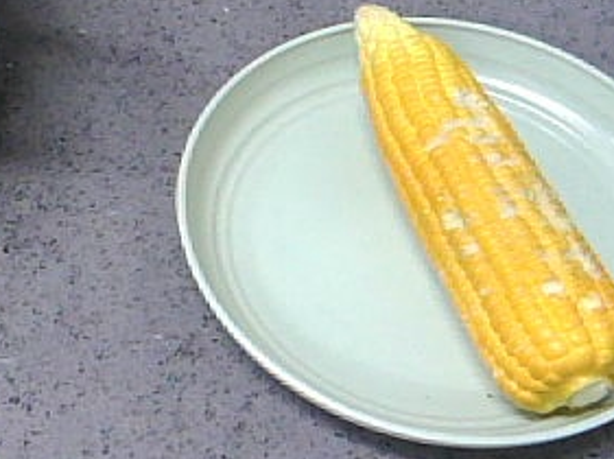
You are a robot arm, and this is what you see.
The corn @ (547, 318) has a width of 5 centimeters.
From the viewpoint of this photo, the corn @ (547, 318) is 34 centimeters away.
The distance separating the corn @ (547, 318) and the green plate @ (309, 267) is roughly 9 centimeters.
